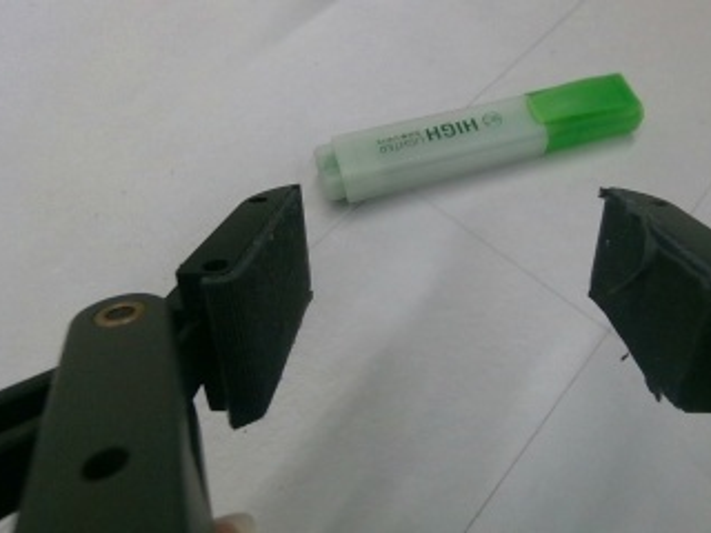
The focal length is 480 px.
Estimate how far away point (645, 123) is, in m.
0.189
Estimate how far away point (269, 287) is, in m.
0.090
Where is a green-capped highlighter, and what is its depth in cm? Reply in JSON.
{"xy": [376, 161], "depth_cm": 16.6}
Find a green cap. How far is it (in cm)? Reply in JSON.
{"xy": [587, 109], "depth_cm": 17.5}
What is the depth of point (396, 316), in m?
0.155
